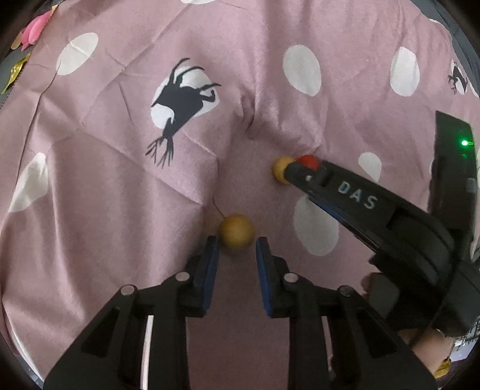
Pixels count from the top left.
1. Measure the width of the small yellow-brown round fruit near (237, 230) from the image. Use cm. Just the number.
2.4
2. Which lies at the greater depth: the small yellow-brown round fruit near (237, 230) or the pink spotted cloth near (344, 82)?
pink spotted cloth
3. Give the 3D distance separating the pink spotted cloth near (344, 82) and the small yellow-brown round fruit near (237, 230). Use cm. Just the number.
23.6
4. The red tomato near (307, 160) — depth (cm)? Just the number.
17.8
